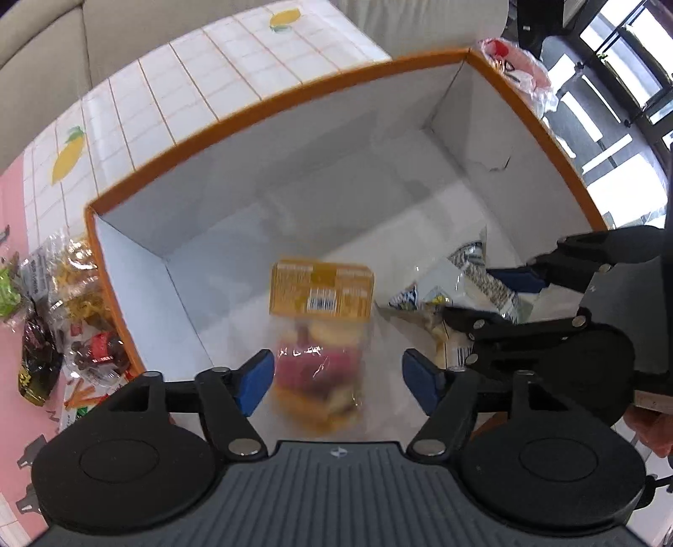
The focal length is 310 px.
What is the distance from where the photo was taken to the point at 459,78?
0.21 metres

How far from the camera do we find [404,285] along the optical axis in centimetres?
26.0

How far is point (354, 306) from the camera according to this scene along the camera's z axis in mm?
210

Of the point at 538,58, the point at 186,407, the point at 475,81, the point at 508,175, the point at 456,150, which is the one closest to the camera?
the point at 186,407

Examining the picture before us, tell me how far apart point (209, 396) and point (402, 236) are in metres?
0.22

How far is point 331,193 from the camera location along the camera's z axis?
0.872ft

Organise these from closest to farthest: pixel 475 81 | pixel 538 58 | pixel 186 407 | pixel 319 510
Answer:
pixel 319 510 → pixel 186 407 → pixel 475 81 → pixel 538 58

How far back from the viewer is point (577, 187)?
17.6cm

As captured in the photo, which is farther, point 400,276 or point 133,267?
point 400,276

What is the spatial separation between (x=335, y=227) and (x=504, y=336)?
6.55 inches

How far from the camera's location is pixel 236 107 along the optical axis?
0.913 ft

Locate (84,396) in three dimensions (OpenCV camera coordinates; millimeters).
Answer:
(-228, 103, 200)

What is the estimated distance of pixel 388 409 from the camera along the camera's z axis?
9.37 inches

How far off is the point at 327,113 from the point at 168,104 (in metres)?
0.22

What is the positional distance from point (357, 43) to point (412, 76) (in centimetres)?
20.2

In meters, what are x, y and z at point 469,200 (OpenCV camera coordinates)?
(0.127, -0.079, 0.280)

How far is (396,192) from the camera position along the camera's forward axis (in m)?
0.27

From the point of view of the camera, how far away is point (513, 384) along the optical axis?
0.08 m

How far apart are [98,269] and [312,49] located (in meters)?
0.34

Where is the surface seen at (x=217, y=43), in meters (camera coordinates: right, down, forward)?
(-0.156, -0.308, 0.298)

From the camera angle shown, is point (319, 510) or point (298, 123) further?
point (298, 123)

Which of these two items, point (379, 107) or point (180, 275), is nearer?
point (379, 107)

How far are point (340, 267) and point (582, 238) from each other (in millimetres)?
160
